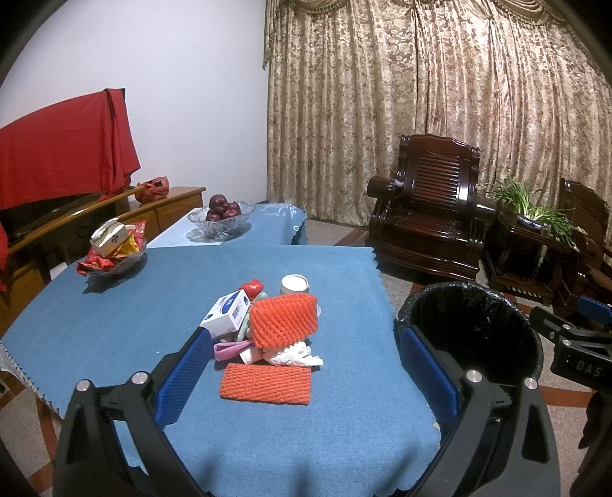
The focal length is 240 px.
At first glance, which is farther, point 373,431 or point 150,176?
point 150,176

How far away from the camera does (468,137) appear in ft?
4.739

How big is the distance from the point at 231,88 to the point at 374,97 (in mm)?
1432

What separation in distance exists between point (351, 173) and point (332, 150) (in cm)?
32.0

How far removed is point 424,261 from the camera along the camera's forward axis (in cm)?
134.0

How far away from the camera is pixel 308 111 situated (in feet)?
6.975

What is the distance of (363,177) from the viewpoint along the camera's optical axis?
219.3 cm

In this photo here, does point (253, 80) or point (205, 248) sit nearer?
point (205, 248)

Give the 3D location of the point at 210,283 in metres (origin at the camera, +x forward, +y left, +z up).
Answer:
(0.569, 0.247, -0.062)

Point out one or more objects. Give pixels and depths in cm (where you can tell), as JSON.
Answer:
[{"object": "white cardboard box", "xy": [226, 312], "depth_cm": 32.7}, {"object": "orange foam net sleeve", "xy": [284, 319]}, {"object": "blue-clothed table", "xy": [115, 325], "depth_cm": 40.0}, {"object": "white paper cup", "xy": [293, 285], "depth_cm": 43.8}]

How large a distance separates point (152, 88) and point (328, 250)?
75.22 inches

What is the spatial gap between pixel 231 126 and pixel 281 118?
0.627m

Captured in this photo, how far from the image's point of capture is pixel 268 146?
2553mm

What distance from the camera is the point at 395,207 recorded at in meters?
1.563

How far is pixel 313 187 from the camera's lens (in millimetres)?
2482

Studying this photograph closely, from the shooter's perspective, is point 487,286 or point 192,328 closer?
point 192,328

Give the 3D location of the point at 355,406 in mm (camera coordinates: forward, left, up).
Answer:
(283, -70, -209)

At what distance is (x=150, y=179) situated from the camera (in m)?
1.492
